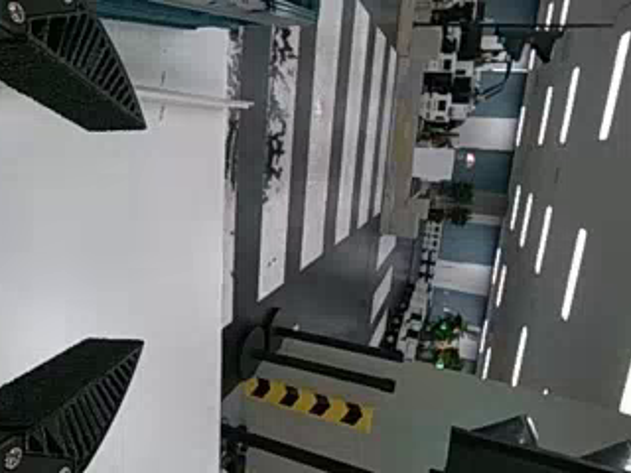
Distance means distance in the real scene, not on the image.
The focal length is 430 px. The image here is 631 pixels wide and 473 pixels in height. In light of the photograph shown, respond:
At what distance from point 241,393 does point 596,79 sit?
650.8 cm

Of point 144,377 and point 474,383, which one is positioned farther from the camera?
point 474,383

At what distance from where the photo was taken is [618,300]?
431.2 centimetres

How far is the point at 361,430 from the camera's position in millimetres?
2412

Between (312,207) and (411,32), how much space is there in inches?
152.16

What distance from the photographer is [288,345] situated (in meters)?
3.170

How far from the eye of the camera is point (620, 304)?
4.226 meters

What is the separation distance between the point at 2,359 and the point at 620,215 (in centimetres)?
546.4

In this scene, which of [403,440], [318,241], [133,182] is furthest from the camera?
[318,241]

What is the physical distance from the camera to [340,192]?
4106mm

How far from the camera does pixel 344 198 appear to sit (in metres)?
4.301

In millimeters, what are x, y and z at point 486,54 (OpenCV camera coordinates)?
(4049, -4356, 10329)

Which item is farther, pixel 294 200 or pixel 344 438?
pixel 294 200

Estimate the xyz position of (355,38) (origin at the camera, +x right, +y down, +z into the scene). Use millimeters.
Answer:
(361, -1798, 3875)

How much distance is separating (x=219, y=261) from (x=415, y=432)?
211.8 cm

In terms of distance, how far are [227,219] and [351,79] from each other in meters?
2.364

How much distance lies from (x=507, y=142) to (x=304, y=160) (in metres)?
11.659

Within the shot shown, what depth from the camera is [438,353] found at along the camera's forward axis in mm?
10249

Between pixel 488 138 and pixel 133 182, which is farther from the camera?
pixel 488 138

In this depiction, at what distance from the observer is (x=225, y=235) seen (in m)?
2.152

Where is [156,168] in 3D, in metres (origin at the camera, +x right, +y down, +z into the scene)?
(-0.179, -0.077, 0.472)

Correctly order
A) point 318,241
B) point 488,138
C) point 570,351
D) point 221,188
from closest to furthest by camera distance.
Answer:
point 221,188 < point 318,241 < point 570,351 < point 488,138

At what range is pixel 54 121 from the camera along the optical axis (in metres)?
0.344
